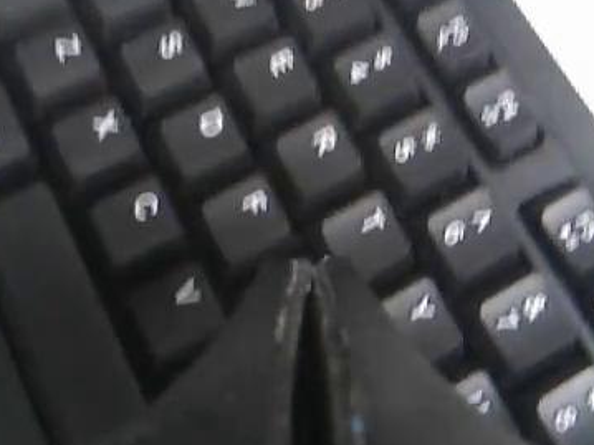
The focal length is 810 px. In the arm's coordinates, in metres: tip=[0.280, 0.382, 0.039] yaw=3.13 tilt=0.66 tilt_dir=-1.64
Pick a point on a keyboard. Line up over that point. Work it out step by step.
Keyboard: pixel (186, 40)
Spot straight below the gripper: (293, 368)
Offset right in the image ≈ -0.023 m
Offset up in the image ≈ 0.066 m
Image right, in the arm's axes = (cos(yaw), sin(yaw)) = (cos(3.13), sin(3.13)) = (-1.000, 0.012)
Image up, in the arm's axes = (-sin(yaw), cos(yaw)) = (-0.012, -1.000)
Move = offset right · image right + offset up · image up = -0.023 · (-1.000, 0.012) + 0.066 · (-0.012, -1.000) = (0.022, -0.066) m
Goal = tip + move = (0.280, 0.382) + (0.022, -0.066) = (0.302, 0.316) m
Distance to move = √(0.022² + (-0.066)²) = 0.070 m
Lined up before the move (within 0.02 m)? 0.070 ≥ 0.02, so no
